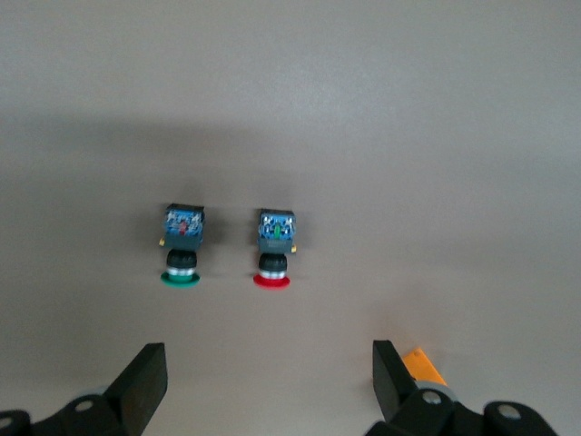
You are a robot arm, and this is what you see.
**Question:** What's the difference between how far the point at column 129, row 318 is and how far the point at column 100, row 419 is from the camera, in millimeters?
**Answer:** 286

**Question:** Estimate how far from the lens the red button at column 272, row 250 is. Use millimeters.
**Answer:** 347

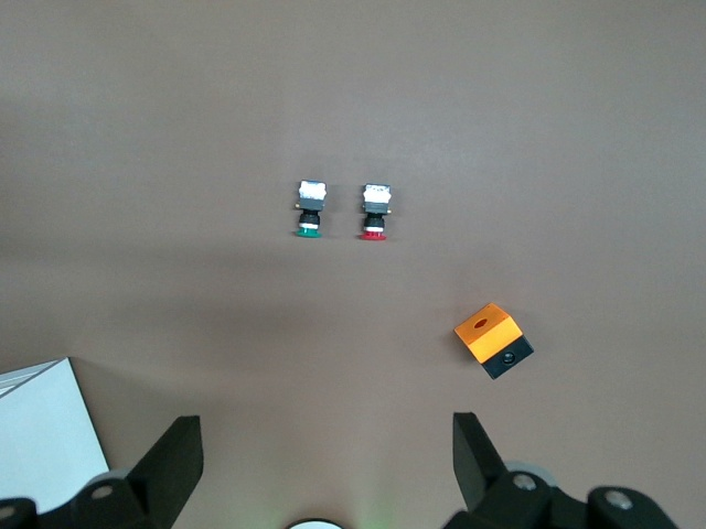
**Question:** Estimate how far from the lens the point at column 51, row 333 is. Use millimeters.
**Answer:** 639

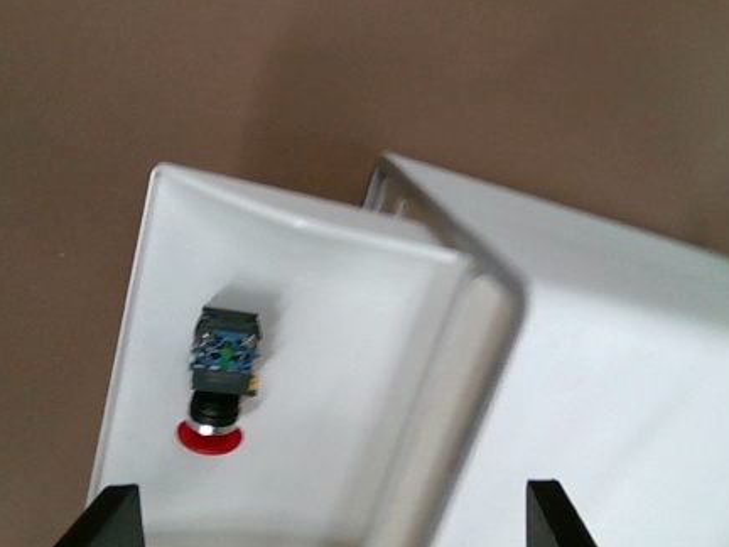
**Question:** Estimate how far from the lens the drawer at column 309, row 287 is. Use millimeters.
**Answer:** 371

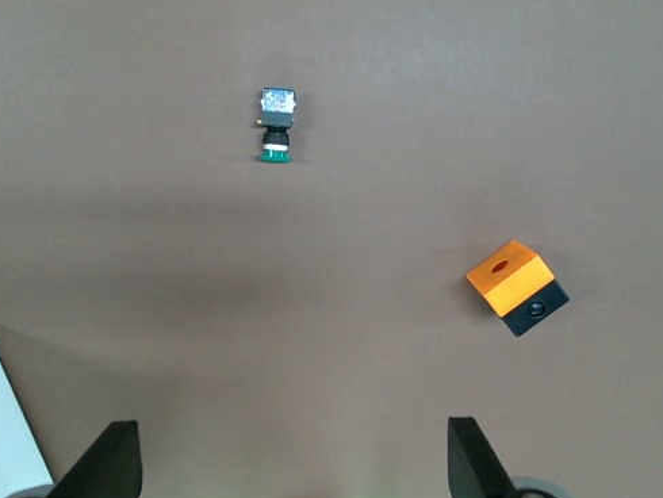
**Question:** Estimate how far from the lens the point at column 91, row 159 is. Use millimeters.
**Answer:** 592

